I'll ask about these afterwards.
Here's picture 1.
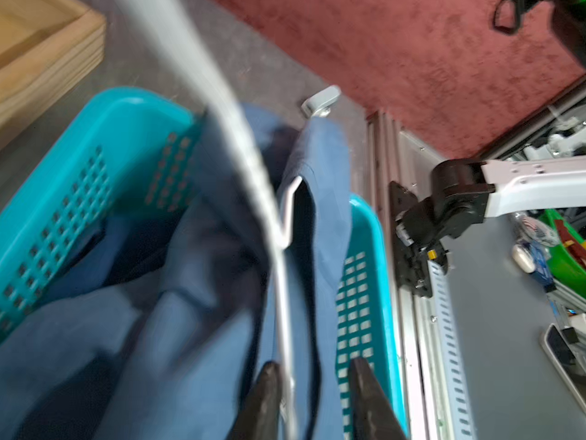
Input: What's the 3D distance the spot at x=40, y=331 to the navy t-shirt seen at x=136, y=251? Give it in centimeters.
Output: About 7.9 centimetres.
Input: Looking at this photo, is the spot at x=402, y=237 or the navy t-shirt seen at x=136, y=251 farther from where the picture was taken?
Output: I think the spot at x=402, y=237.
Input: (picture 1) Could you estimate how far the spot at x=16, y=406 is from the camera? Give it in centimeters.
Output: Approximately 14.9 centimetres.
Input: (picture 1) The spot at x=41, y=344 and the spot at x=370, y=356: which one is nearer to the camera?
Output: It's the spot at x=41, y=344.
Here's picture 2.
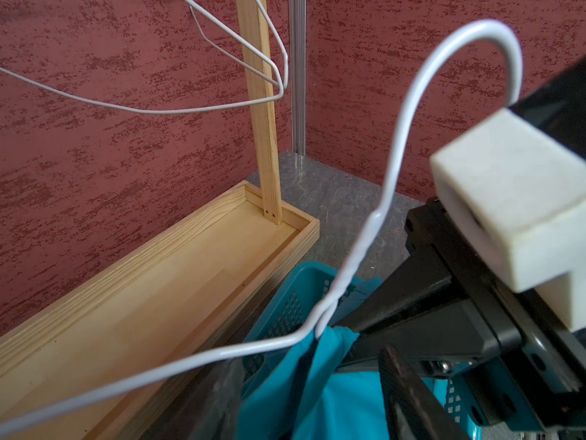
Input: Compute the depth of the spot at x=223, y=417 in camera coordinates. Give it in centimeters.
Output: I'd say 7.9 centimetres.
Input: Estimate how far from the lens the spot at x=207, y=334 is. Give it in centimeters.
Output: That's 37.1 centimetres.
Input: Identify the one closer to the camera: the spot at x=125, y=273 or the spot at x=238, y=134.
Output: That would be the spot at x=125, y=273.
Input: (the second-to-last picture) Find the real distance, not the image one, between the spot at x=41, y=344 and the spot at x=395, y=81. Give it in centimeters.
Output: Roughly 67.9 centimetres.
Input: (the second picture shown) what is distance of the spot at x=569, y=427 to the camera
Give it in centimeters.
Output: The camera is 8.3 centimetres from the spot at x=569, y=427.
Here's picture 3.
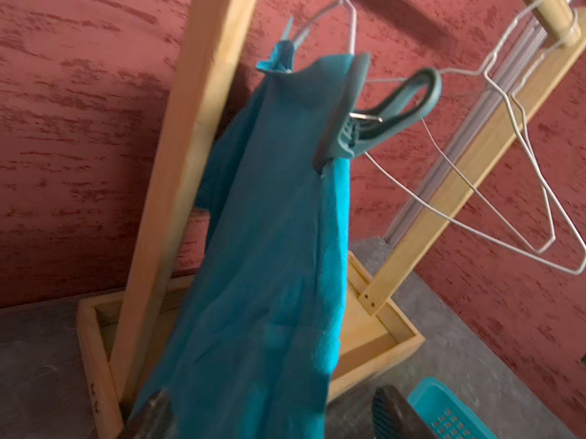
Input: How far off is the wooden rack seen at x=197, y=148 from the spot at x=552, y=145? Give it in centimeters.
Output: Best guess: 86.6 centimetres.
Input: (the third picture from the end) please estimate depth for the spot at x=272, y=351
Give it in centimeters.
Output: Somewhere near 15.4 centimetres.
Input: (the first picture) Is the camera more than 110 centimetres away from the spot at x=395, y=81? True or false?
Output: False.
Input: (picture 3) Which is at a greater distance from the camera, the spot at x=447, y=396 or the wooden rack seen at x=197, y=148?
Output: The spot at x=447, y=396, it's more distant.
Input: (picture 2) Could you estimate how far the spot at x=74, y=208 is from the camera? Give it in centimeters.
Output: Maybe 44.0 centimetres.
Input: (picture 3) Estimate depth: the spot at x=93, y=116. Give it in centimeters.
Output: The spot at x=93, y=116 sits about 35.5 centimetres away.
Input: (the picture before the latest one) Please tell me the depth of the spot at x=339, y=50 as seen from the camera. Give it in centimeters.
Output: 62.9 centimetres, roughly.
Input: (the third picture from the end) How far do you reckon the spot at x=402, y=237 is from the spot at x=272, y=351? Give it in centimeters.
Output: Best guess: 38.0 centimetres.
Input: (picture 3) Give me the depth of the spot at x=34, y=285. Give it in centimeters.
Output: The camera is 44.9 centimetres from the spot at x=34, y=285.
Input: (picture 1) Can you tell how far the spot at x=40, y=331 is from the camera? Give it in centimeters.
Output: The depth is 15.9 centimetres.
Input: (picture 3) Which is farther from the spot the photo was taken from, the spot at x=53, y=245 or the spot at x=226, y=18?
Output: The spot at x=53, y=245 is farther.
